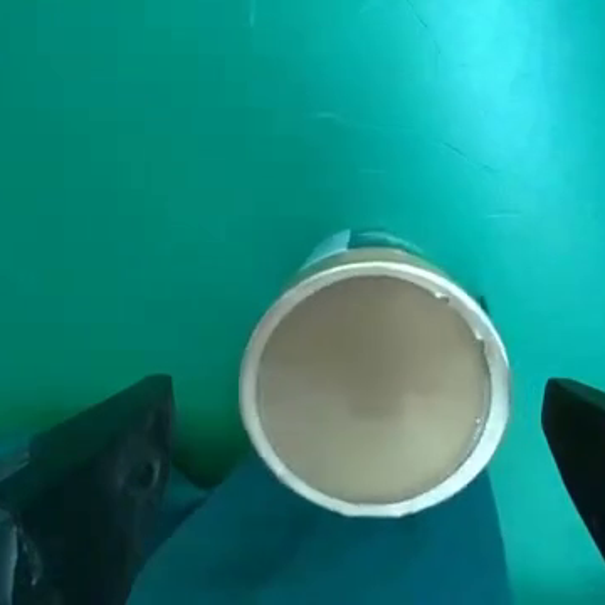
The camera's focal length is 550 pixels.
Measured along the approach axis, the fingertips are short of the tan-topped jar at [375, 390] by 0.7 centimetres.
